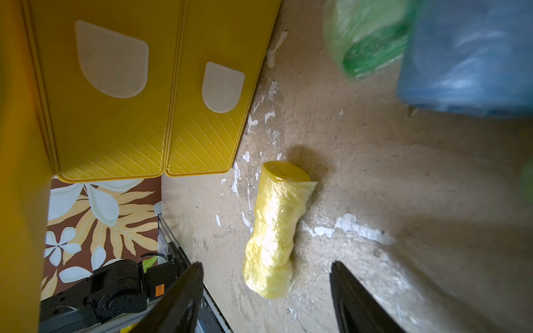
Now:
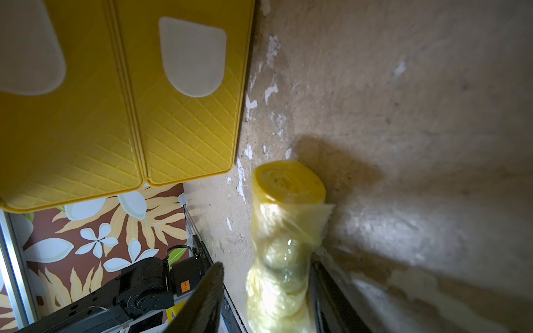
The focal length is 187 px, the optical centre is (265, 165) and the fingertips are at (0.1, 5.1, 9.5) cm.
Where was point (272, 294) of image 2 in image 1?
[270, 250]
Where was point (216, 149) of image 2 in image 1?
[221, 152]
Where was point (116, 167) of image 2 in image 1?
[147, 156]
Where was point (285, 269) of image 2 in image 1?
[282, 229]
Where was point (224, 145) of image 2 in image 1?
[227, 150]
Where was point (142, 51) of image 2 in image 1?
[190, 79]
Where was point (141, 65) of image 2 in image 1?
[187, 87]
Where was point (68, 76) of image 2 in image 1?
[143, 88]
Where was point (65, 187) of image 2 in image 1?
[107, 166]
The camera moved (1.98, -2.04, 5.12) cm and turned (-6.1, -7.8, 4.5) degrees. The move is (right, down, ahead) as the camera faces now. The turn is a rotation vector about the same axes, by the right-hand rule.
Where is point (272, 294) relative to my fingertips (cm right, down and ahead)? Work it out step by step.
In image 1: (270, 250)
Lens distortion: small
Corrected for the turn = (270, 250) rotated by (6.1, 7.8, -4.5) degrees = (301, 226)
Shift in y = 226 - 294 = -68 px
Pixels from centre = 226 - 165 = 61 px
Depth = (focal length × move down - pixels from centre × move ahead) / shift = (187 × (-2.04) - 61 × 5.12) / (-68) = (-381.48 - 312.32) / (-68) = -693.8 / (-68) = 10.2 cm
Right of the camera ≈ 0.4 cm
Down from the camera ≈ 6.5 cm
Offset = (right, down, depth) - fingertips = (0.4, 6.5, 10.2) - (0.1, 5.1, 9.5) = (0.3, 1.4, 0.7) cm
Would closing now pinch that exact spot? maybe
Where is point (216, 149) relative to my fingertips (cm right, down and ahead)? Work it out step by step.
In image 1: (221, 152)
Lens distortion: small
Corrected for the turn = (221, 152) rotated by (6.1, 7.8, -4.5) degrees = (245, 135)
Shift in x = 245 - 216 = 29 px
Pixels from centre = 245 - 265 = -20 px
Depth = (focal length × move right - pixels from centre × move ahead) / shift = (187 × 1.98 - (-20) × 5.12) / 29 = (370.26 - (-102.4)) / 29 = 472.66 / 29 = 16.3 cm
Right of the camera = (x - centre x) × depth / focal length = (216 - 265) × 16.3 / 187 = -4.3 cm
Down from the camera = (y - centre y) × depth / focal length = (149 - 165) × 16.3 / 187 = -1.4 cm
Offset = (right, down, depth) - fingertips = (-4.3, -1.4, 16.3) - (0.1, 5.1, 9.5) = (-4.4, -6.5, 6.8) cm
Would closing now pinch that exact spot? no
